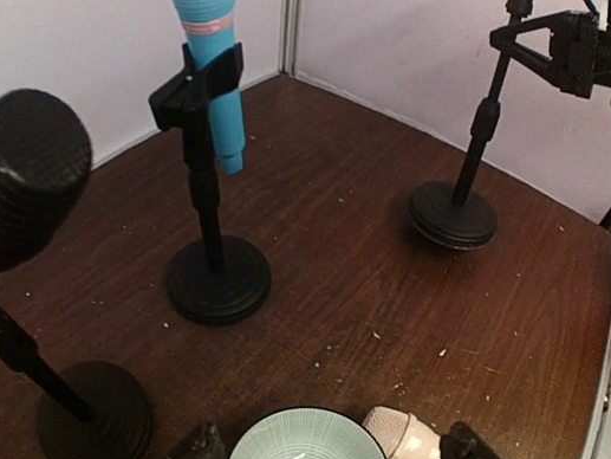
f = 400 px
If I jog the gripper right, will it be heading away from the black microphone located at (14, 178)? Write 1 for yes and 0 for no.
1
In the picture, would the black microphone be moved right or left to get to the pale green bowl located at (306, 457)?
right
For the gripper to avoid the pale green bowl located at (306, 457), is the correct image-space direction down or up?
up
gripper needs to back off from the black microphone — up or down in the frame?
down
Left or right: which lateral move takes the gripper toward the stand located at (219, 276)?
left
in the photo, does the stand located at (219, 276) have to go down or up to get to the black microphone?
up
